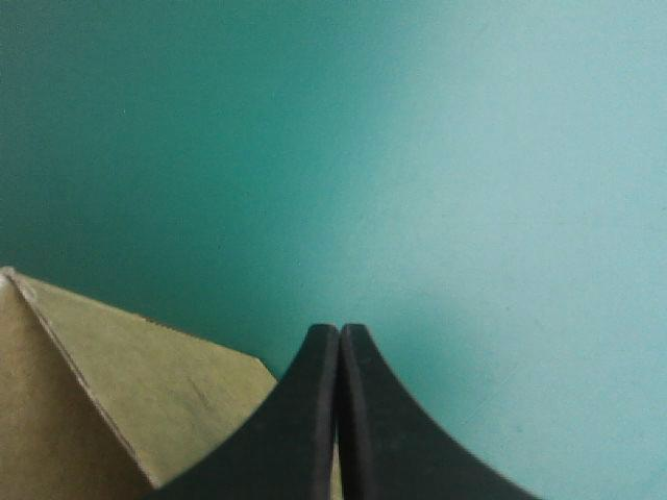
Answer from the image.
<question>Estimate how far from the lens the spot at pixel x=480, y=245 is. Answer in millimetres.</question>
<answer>286 millimetres</answer>
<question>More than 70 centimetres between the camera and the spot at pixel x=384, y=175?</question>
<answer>no</answer>
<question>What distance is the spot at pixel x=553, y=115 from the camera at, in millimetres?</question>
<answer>290 millimetres</answer>
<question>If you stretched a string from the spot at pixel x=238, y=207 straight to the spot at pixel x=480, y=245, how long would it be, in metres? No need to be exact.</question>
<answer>0.14 metres</answer>
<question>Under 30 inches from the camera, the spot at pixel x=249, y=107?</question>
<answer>yes</answer>
